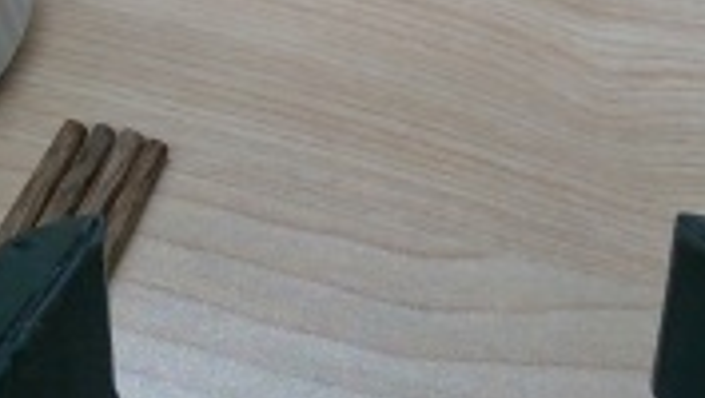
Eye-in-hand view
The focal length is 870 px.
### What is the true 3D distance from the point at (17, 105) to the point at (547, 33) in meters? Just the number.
0.106

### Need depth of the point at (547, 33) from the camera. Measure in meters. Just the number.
0.179

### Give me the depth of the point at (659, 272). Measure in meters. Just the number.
0.150

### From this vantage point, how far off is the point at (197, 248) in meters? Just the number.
0.148

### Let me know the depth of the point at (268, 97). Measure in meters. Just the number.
0.167

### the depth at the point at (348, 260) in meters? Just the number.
0.148

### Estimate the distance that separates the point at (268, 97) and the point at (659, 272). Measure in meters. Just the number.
0.077

